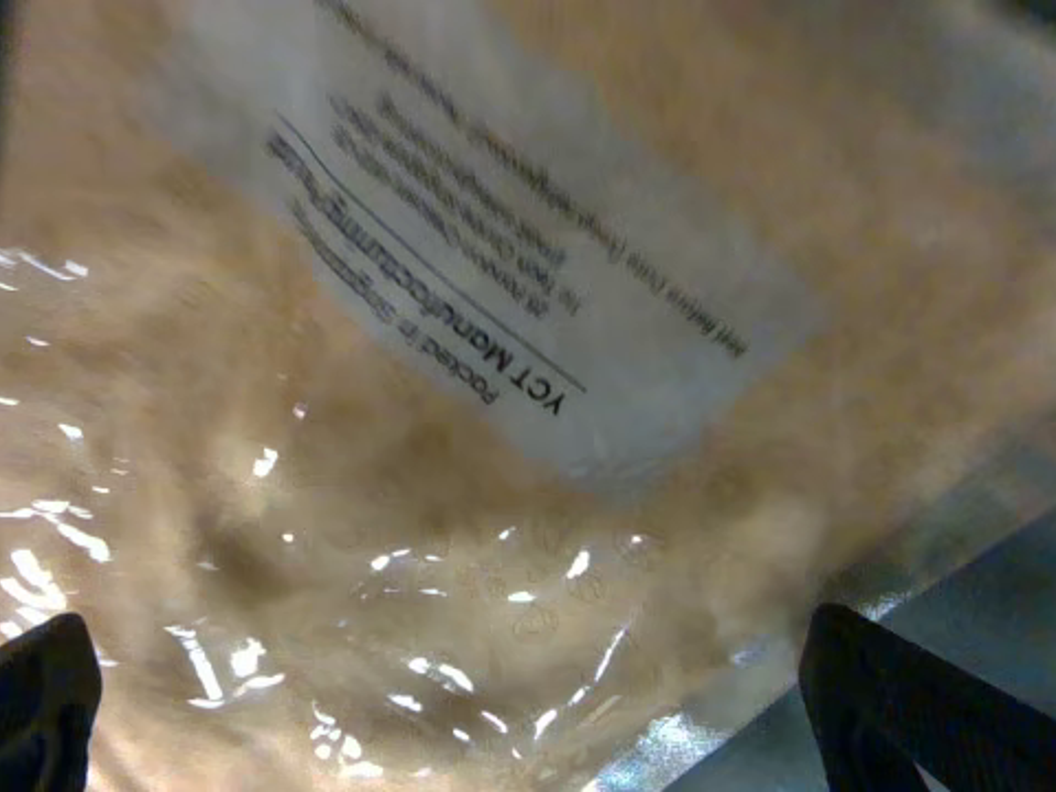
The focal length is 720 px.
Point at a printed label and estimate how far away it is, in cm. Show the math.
Position in the image: (537, 262)
Endpoints: (365, 324), (578, 83)
Span in pixels = sqrt((578 - 365)^2 + (324 - 83)^2) = 322 px
Real span: about 3.4 cm
Depth = focal length * real span / span in pixels = 720 * 3.4 / 322 = 7.6 cm
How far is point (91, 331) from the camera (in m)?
0.095
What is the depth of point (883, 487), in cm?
8.6
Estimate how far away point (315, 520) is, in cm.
9.3
